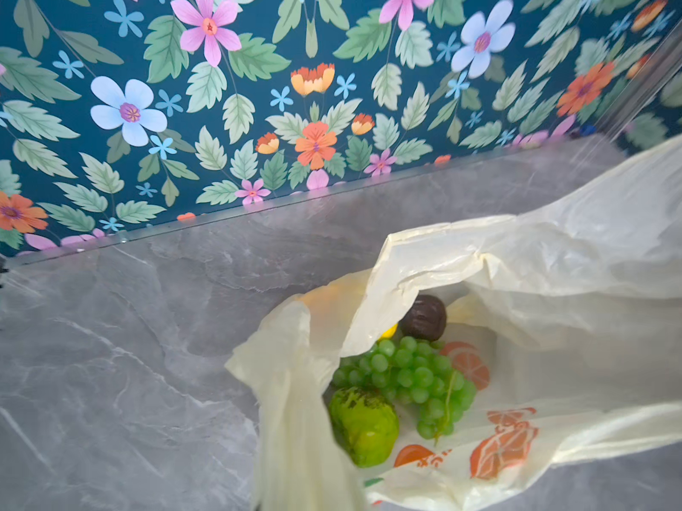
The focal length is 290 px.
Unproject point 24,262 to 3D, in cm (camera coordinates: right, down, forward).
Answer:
(-54.7, 1.0, 43.4)

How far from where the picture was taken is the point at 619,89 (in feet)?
1.93

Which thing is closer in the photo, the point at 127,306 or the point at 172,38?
the point at 172,38

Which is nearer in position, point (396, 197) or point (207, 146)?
point (207, 146)

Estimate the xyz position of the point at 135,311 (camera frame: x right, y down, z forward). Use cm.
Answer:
(-31.0, 7.8, 39.7)

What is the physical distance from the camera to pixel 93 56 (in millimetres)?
292

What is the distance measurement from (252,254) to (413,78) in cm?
35.2

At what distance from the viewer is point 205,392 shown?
347 mm

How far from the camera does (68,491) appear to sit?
11.32 inches

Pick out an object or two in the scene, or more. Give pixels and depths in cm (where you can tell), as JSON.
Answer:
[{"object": "bumpy green fruit", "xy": [364, 425], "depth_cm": 28.3}, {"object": "dark avocado", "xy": [423, 317], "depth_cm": 37.0}, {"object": "bag strip", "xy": [304, 442]}]

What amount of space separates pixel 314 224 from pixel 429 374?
281 millimetres

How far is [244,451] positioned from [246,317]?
0.15 metres

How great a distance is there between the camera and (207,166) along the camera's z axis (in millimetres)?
440

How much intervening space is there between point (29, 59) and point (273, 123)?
0.908 ft

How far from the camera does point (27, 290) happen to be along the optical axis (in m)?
0.41

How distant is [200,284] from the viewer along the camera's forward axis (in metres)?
0.42

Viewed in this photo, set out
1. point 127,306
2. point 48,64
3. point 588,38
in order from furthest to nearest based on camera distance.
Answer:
1. point 588,38
2. point 127,306
3. point 48,64

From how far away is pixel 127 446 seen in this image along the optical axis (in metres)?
0.31
